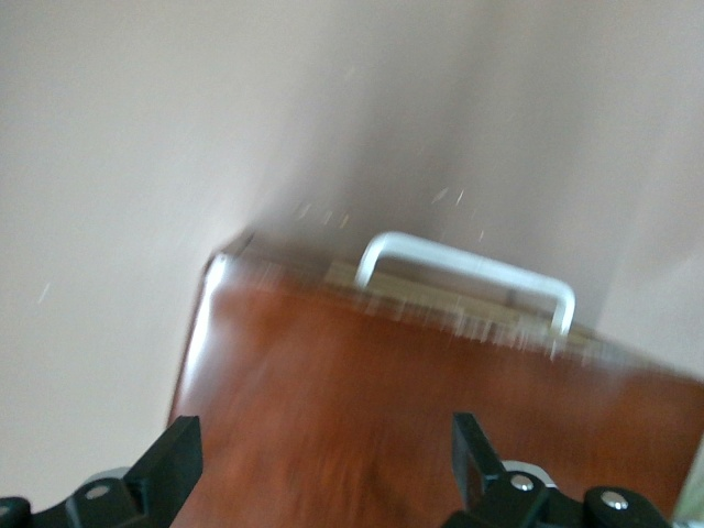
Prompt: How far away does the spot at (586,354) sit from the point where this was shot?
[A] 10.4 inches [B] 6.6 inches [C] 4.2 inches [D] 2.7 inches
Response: A

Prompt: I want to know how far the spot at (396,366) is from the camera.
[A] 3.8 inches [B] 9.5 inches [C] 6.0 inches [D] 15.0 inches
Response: B

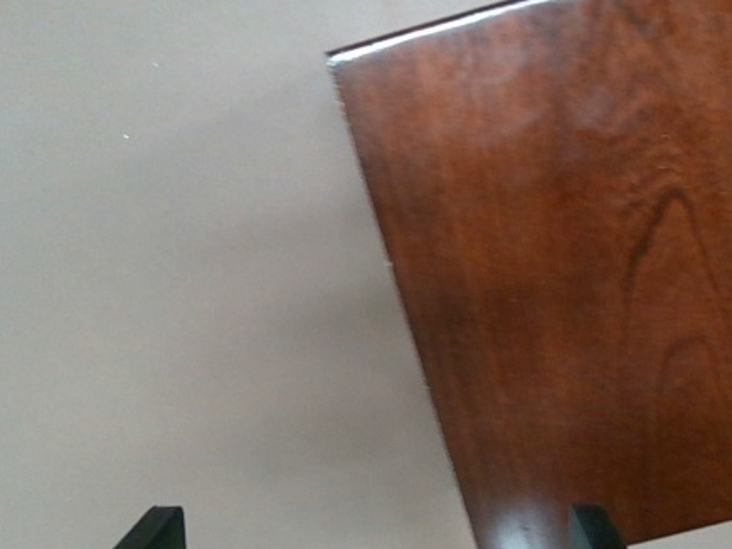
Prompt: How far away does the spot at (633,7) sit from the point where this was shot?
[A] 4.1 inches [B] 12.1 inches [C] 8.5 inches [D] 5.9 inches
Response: B

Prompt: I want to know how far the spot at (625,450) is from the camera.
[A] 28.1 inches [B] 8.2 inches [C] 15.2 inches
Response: C

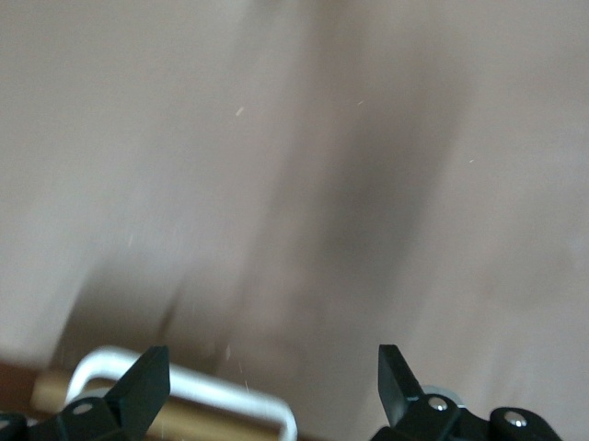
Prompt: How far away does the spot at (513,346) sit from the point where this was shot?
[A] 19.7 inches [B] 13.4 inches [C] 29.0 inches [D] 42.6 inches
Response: A

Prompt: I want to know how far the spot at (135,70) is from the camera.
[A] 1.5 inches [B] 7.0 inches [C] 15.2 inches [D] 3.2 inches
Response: C

